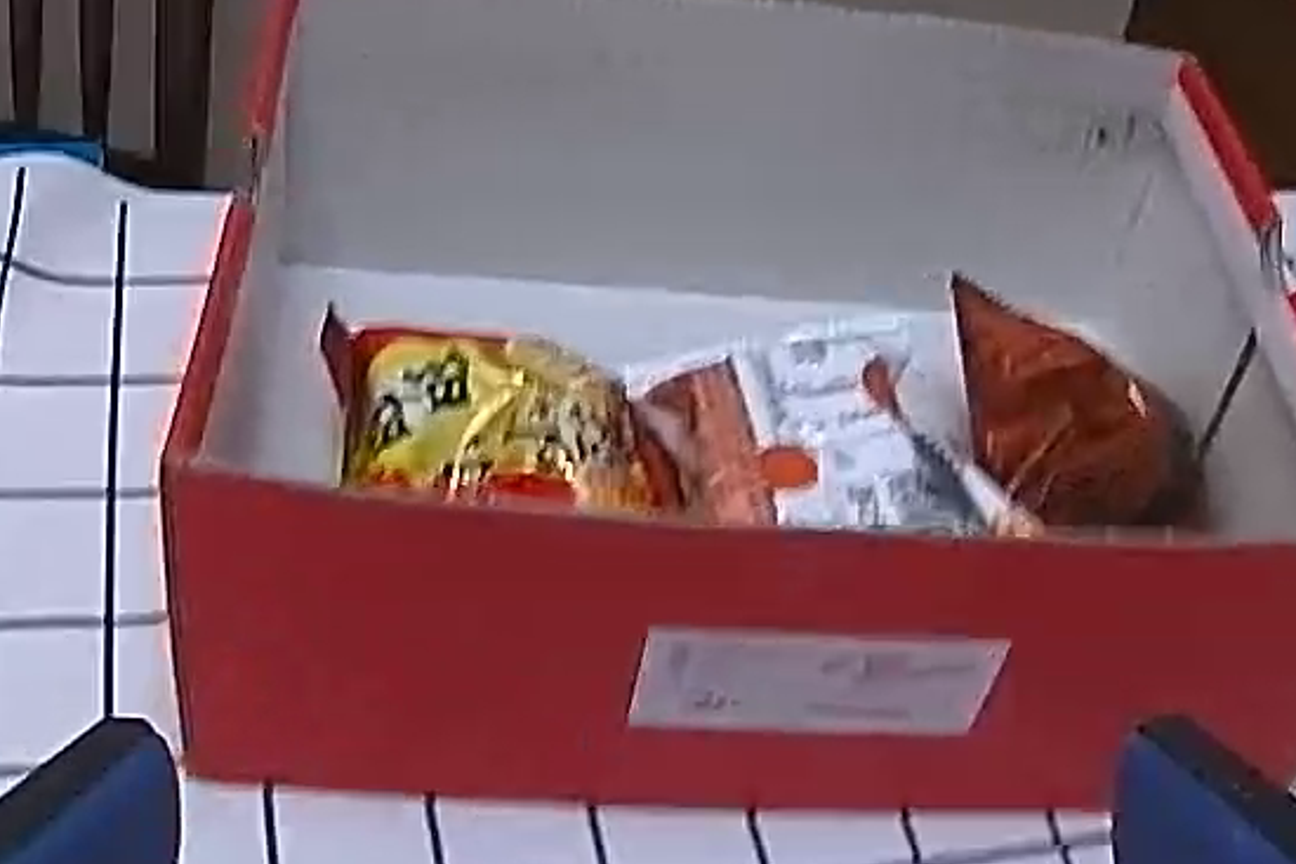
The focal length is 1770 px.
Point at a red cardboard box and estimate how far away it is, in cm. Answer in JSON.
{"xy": [788, 641], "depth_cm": 37.2}
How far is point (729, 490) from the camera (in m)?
0.426
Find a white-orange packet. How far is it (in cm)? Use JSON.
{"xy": [788, 417], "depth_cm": 44.3}
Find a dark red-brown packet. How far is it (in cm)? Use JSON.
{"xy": [1059, 406], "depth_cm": 48.2}
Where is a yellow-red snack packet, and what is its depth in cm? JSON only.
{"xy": [493, 417], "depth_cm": 44.4}
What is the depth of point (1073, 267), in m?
0.579
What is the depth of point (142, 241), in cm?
56.6
